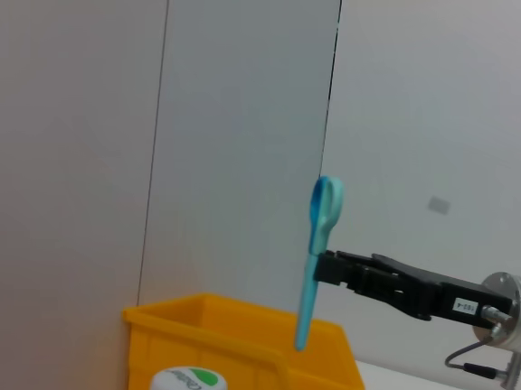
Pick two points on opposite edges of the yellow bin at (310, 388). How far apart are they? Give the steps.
Real size ~ 23.2 cm
Opposite edges: (129, 359), (356, 368)
Size in the image = sqrt((356 - 129)**2 + (368 - 359)**2) = 227 px
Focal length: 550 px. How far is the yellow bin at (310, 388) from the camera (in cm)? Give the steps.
Distance = focal length * real size / size in the image = 550 * 23.2 / 227 = 56.2 cm
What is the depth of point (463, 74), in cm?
81.3
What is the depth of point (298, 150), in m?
0.834
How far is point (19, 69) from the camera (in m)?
0.419
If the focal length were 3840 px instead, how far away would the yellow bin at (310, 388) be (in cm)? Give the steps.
Distance = focal length * real size / size in the image = 3840 * 23.2 / 227 = 392.5 cm
